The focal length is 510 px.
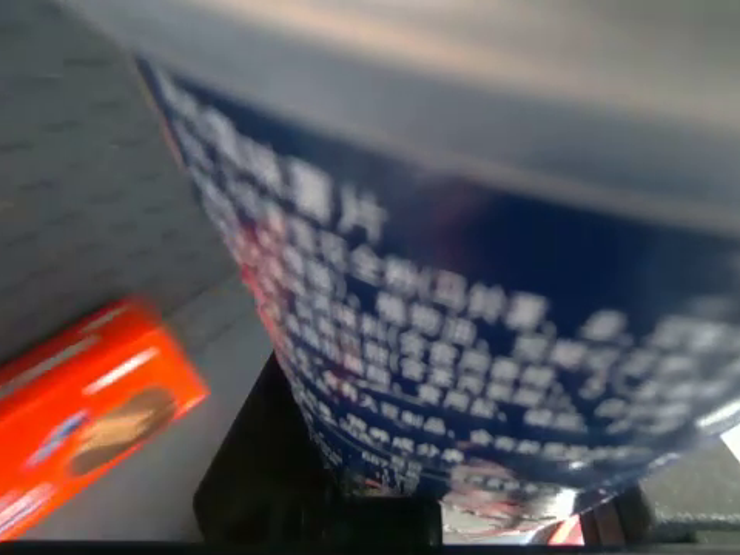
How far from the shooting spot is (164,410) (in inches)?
14.67

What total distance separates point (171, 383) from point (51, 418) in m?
0.074

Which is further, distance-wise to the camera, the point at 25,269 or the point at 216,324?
the point at 216,324

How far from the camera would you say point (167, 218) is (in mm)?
343

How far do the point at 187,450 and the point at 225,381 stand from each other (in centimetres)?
5.8

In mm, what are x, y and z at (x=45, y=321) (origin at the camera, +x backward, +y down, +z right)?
(-320, 27, -196)

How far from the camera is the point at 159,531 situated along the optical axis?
338 millimetres

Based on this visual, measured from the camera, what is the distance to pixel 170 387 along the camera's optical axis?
364mm

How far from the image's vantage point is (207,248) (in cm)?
38.1

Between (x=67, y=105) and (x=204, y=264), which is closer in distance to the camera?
(x=67, y=105)

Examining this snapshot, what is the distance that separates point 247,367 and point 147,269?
111mm

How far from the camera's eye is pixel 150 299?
367 mm

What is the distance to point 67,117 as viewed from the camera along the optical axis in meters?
0.268

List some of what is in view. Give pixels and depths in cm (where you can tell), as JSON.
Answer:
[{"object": "orange box", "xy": [39, 417], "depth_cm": 29.8}, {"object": "held can", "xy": [532, 355]}]

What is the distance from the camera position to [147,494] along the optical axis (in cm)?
35.2

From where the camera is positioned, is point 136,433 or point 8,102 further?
point 136,433

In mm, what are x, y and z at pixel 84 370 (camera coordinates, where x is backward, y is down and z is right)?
(-307, 55, -166)

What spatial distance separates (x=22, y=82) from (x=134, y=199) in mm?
86
